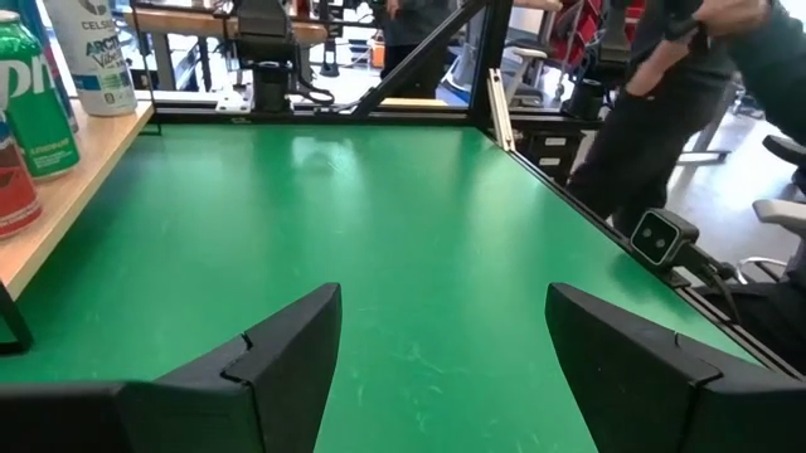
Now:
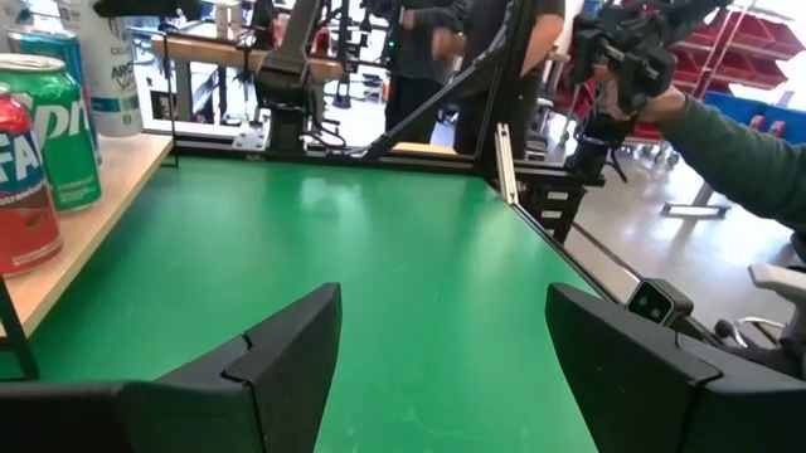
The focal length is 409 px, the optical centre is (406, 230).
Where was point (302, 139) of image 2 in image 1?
[288, 98]
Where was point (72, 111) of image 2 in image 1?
[33, 67]
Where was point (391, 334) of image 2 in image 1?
[392, 281]
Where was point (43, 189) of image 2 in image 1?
[11, 147]
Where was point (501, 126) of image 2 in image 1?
[494, 71]
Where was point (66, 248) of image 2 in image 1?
[46, 212]
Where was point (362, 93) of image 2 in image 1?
[349, 60]
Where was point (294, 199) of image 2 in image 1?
[284, 159]
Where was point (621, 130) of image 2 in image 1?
[618, 72]
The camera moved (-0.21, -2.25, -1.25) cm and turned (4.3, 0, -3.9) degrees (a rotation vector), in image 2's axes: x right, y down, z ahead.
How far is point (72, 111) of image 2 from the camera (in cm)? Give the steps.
Match in image 1: (33, 67)
Lens distortion: small
Corrected for the turn = (33, 67) rotated by (-4.3, 0, 3.9) degrees = (54, 78)
Parallax in y = 78 - 111 = -33 px
Pixels from centre = 78 - 230 = -152 px
Depth = (focal length * move down - pixels from centre * move ahead) / parallax = (409 * (-2.25) - (-152) * (-1.25)) / (-33) = (-920.25 - 190) / (-33) = -1110.25 / (-33) = 33.6 cm
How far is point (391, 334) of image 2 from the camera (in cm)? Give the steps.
Match in image 1: (392, 281)
Lens distortion: small
Corrected for the turn = (392, 281) rotated by (-4.3, 0, 3.9) degrees = (387, 311)
Parallax in y = 311 - 334 = -23 px
Pixels from centre = 311 - 230 = 81 px
Depth = (focal length * move down - pixels from centre * move ahead) / parallax = (409 * (-2.25) - 81 * (-1.25)) / (-23) = (-920.25 - (-101.25)) / (-23) = -819 / (-23) = 35.6 cm
